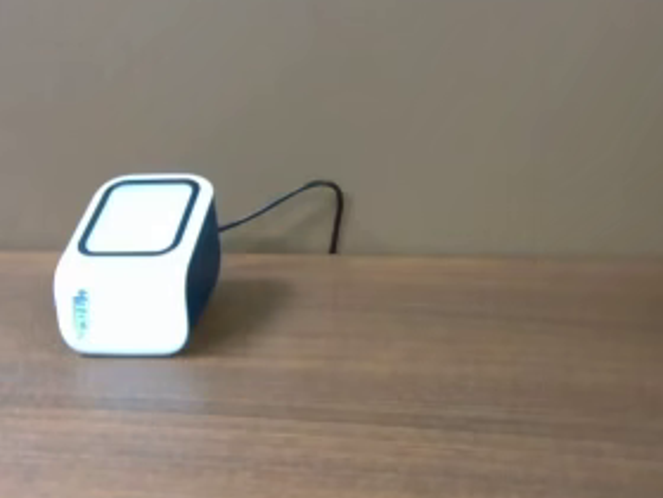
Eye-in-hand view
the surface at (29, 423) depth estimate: 18.0 in.
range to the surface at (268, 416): 17.4 in.
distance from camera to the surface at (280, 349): 20.1 in.
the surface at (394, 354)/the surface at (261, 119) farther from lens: The surface at (261, 119).
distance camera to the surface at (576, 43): 21.4 in.
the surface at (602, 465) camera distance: 14.8 in.
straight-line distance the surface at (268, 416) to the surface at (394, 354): 3.8 in.
